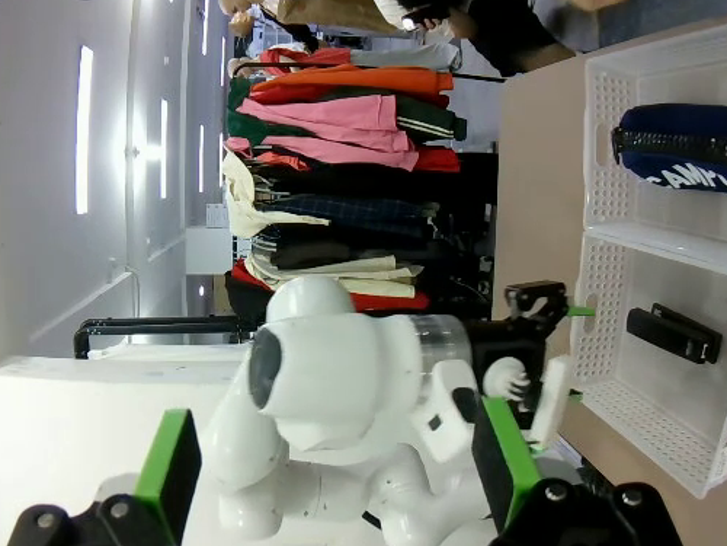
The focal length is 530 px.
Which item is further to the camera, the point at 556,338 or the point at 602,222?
the point at 556,338

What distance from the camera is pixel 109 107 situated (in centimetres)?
343.0

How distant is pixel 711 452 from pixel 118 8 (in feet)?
14.055

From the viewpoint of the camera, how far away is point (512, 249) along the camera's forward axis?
0.984 m

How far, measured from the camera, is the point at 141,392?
6.127ft

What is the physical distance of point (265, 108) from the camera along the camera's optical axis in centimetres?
186.0

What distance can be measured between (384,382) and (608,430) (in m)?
0.437

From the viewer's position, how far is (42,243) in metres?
2.414

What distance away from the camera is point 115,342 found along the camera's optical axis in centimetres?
278.2

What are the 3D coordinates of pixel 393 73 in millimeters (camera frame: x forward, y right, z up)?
(1880, 118, 743)

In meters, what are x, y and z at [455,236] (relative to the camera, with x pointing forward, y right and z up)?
(3.466, 0.614, 0.239)

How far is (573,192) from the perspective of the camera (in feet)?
2.500

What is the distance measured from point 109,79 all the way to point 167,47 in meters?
1.857

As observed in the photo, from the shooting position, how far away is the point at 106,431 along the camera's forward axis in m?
1.877

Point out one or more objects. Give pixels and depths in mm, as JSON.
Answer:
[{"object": "pouch", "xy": [691, 149], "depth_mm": 416}, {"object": "stapler", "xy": [673, 334], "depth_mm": 494}]

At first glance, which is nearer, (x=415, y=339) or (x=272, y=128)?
(x=415, y=339)

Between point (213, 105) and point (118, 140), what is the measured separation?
2689 millimetres

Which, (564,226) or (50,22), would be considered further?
(50,22)
